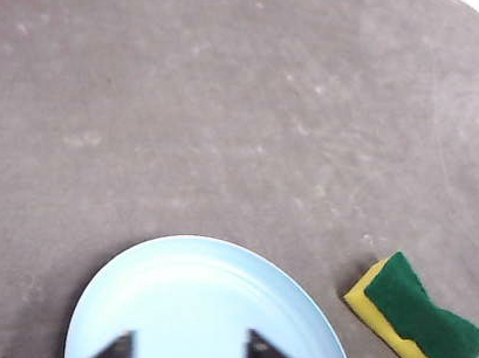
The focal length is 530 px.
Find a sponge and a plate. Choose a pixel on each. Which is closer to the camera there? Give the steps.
Sponge: pixel (437, 344), depth ≈ 43.4 cm
Plate: pixel (190, 293), depth ≈ 38.8 cm
Depths: 38.8 < 43.4
Answer: plate
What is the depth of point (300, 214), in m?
0.499
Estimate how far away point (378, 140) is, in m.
0.628
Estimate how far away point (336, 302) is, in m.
0.453
